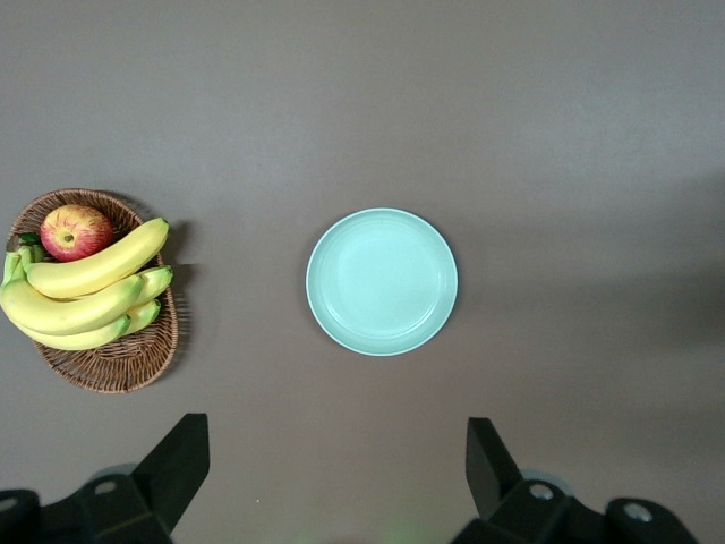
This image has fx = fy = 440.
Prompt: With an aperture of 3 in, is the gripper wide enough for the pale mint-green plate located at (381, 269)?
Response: no

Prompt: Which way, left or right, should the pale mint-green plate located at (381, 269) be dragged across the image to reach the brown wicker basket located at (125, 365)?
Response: left

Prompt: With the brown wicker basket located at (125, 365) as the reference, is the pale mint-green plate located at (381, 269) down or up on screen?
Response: up

